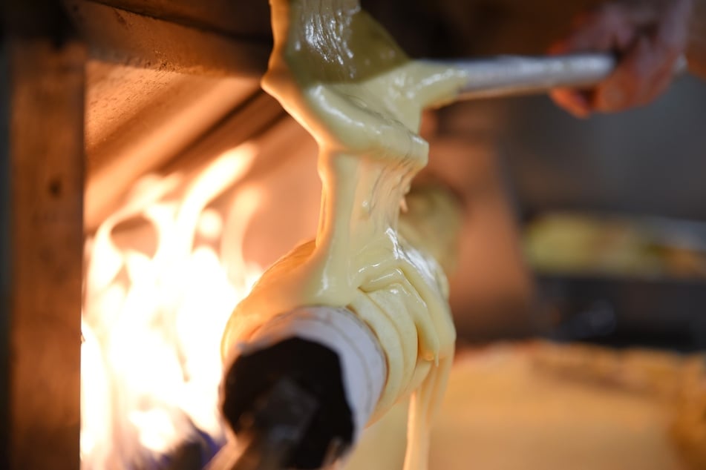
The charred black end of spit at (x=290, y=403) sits 72 cm from the camera.
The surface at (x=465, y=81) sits 98 cm from the camera.
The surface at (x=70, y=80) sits 73 cm from the camera.
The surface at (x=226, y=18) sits 90 cm from the camera.
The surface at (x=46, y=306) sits 73 cm from the camera.
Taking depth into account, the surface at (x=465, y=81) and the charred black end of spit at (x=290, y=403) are 39 cm apart.
